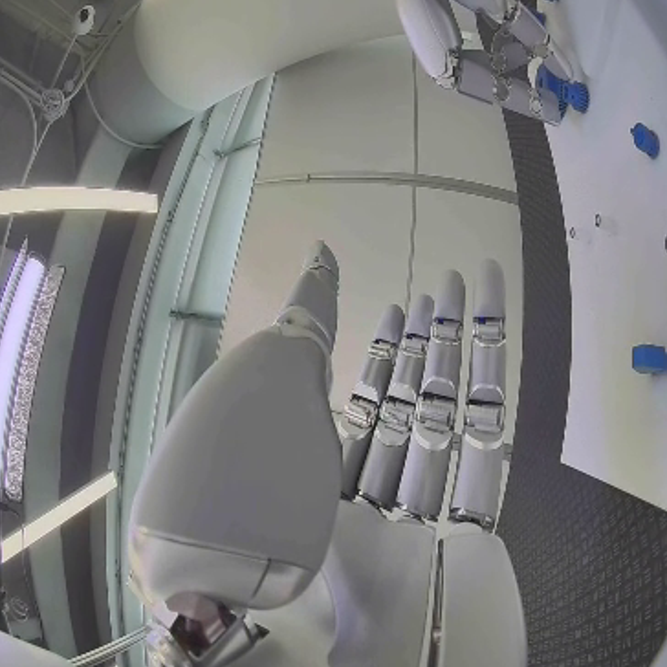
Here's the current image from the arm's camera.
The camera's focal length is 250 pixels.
Is it the case that the spot at pixel (345,261) is closer to the camera than the spot at pixel (244,121)? True or false? -> True.
Is it the case that the spot at pixel (164,193) is closer to the camera than the spot at pixel (405,114)? True or false? -> False.
Is it the case that the spot at pixel (239,156) is closer to the camera than the spot at pixel (145,448)? True or false? -> False.
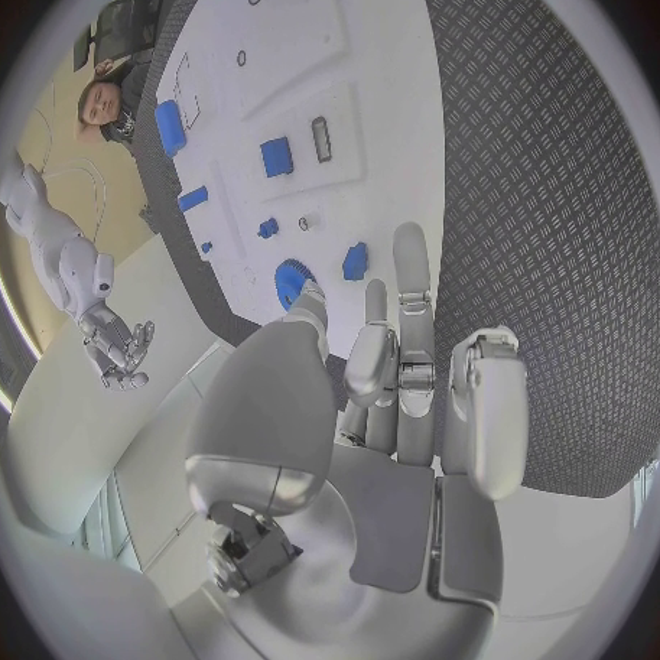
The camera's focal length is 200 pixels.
Is it the case that the spot at pixel (211,155) is closer to the camera than the spot at pixel (468,169)? True or false? -> False.
Is it the case that the spot at pixel (344,140) is closer to the camera than the spot at pixel (200,389)? True or false? -> True.
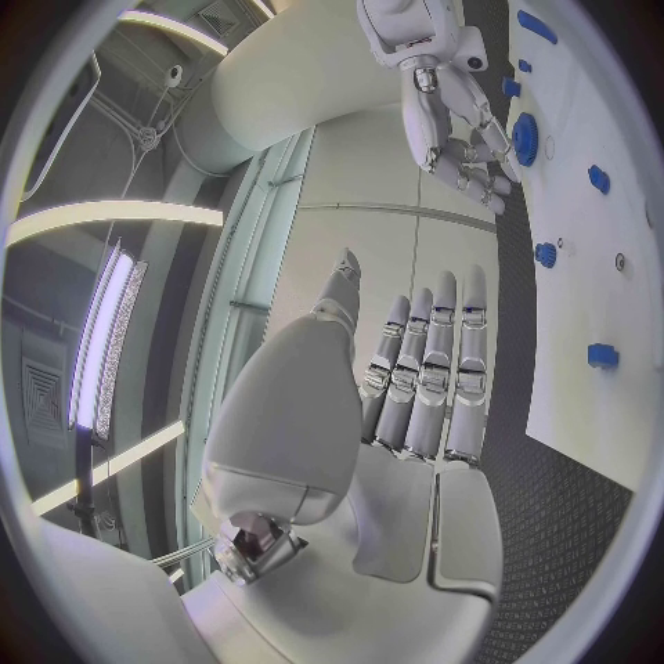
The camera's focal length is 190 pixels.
Is it the case that the spot at pixel (257,293) is closer to the camera than the spot at pixel (325,217)? True or false? -> False.
